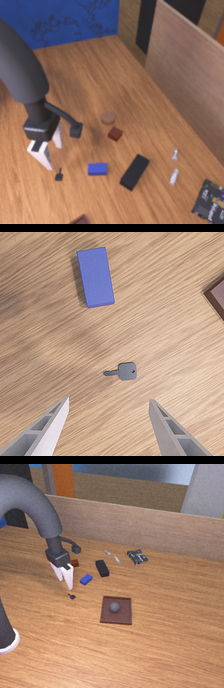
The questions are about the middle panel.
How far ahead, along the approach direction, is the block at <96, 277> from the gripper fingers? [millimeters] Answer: 51 millimeters
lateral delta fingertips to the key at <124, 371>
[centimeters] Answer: 1.8 centimeters right
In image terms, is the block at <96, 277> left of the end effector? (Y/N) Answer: Y
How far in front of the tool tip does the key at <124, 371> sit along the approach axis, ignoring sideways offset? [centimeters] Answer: 6.5 centimeters
